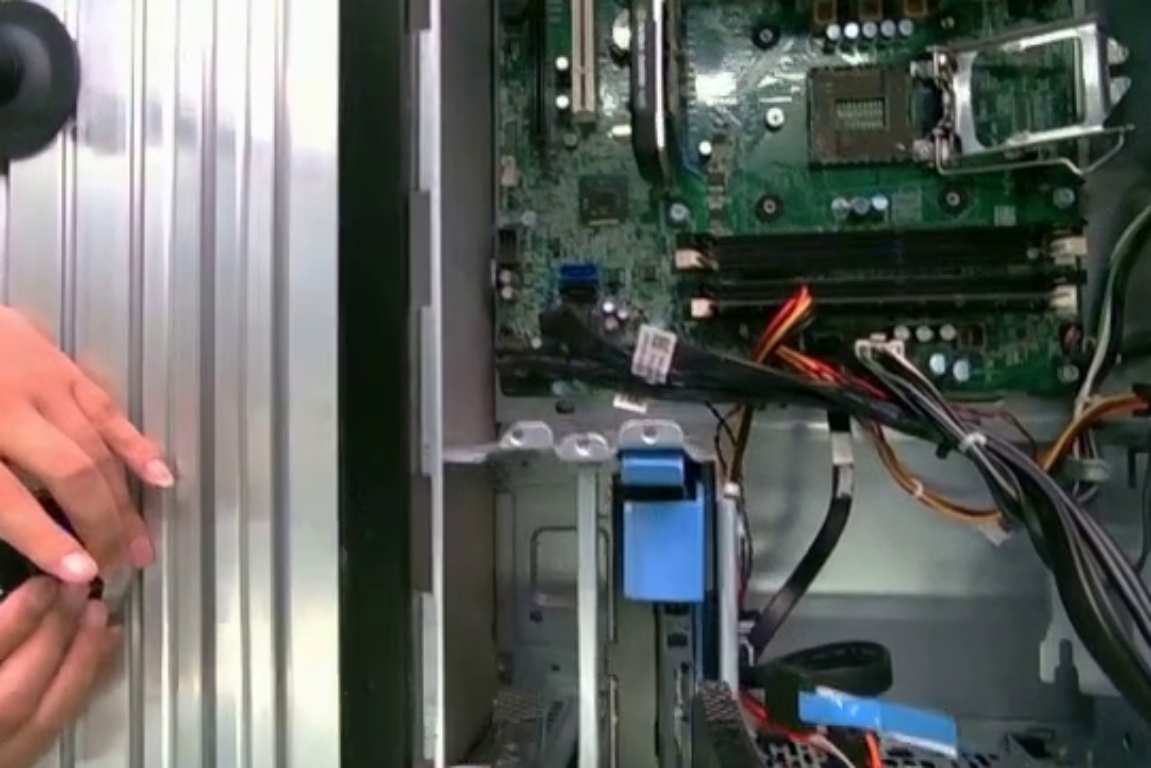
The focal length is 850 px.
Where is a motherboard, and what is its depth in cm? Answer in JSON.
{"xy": [775, 86], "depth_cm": 36.2}
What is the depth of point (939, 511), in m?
0.346
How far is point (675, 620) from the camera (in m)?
0.230
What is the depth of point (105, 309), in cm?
43.0
